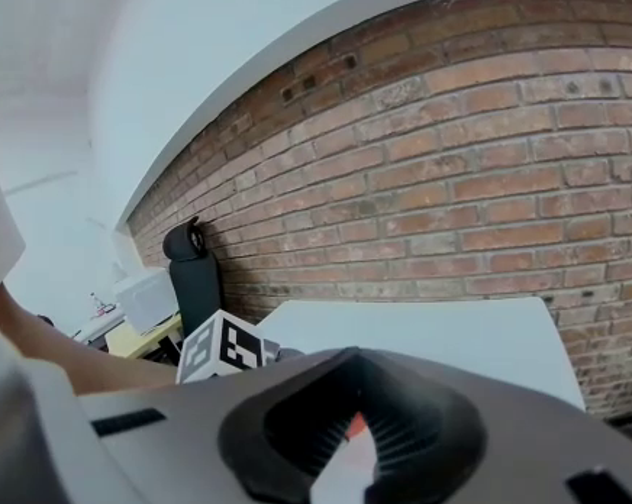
### From the camera's point of view, is the spot at pixel <438, 215> more than 30 centimetres away?
A. No
B. Yes
B. Yes

### Is the distance from the camera to the spot at pixel <210, 147> greater than the distance to the spot at pixel <199, 97>?
A. Yes
B. No
A. Yes

### Quick one: depth of the spot at pixel <261, 316>?
A. 155 centimetres
B. 249 centimetres
C. 60 centimetres
D. 97 centimetres
D. 97 centimetres

### does the camera sit more than 30 centimetres from the spot at pixel <431, 245>
A. Yes
B. No
A. Yes

### The spot at pixel <421, 232> is how far from the camera?
A. 45 centimetres
B. 74 centimetres
C. 205 centimetres
D. 124 centimetres
A. 45 centimetres

### What is the depth value of the spot at pixel <480, 345>?
A. 31 centimetres
B. 59 centimetres
C. 16 centimetres
A. 31 centimetres

